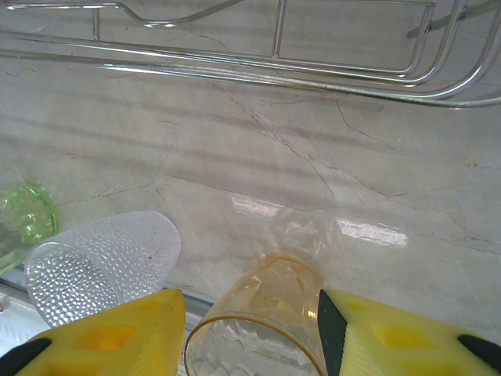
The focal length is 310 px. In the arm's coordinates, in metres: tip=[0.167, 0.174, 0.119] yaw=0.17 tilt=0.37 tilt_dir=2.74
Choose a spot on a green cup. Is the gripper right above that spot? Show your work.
Green cup: pixel (28, 221)
Where the gripper would land: (305, 201)
Error right in the picture ≈ -0.221 m
Error up in the picture ≈ -0.031 m
Picture right, in the arm's axes = (cos(yaw), sin(yaw)) = (cos(0.17), sin(0.17)) = (0.986, 0.169)
Picture up, in the arm's axes = (-sin(yaw), cos(yaw)) = (-0.169, 0.986)
Move = error right · picture right + error up · picture up = -0.221 · (0.986, 0.169) + (-0.031) · (-0.169, 0.986) = (-0.213, -0.068) m
Goal = tip + move = (0.167, 0.174) + (-0.213, -0.068) = (-0.046, 0.106) m
Distance to move = √((-0.213)² + (-0.068)²) = 0.224 m
Lined up (within 0.02 m)? 0.224 ≥ 0.02, so no
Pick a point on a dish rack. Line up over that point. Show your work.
Dish rack: pixel (390, 84)
Where the gripper would land: (305, 201)
Error right in the picture ≈ 0.043 m
Error up in the picture ≈ 0.069 m
Picture right, in the arm's axes = (cos(yaw), sin(yaw)) = (cos(0.17), sin(0.17)) = (0.986, 0.169)
Picture up, in the arm's axes = (-sin(yaw), cos(yaw)) = (-0.169, 0.986)
Move = error right · picture right + error up · picture up = 0.043 · (0.986, 0.169) + 0.069 · (-0.169, 0.986) = (0.031, 0.075) m
Goal = tip + move = (0.167, 0.174) + (0.031, 0.075) = (0.198, 0.249) m
Distance to move = √(0.031² + 0.075²) = 0.081 m
Lined up already (within 0.02 m)? 0.081 ≥ 0.02, so no
